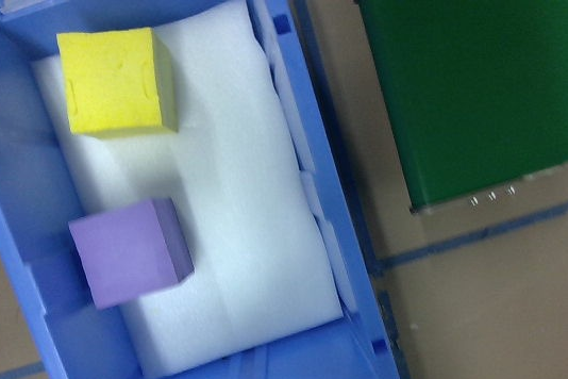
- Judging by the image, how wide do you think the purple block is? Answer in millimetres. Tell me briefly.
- Just about 75 millimetres.
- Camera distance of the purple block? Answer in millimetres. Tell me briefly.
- 340 millimetres.
